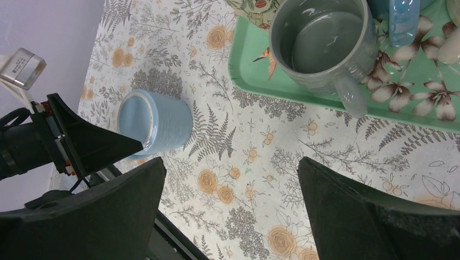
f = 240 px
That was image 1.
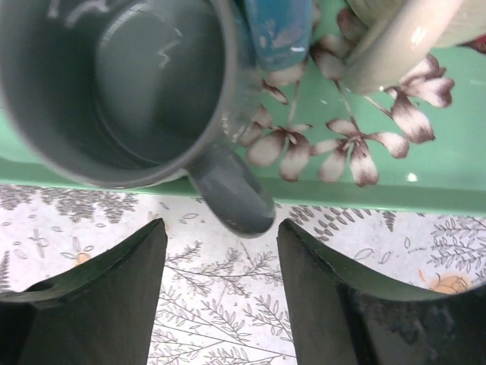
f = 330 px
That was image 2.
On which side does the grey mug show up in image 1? right
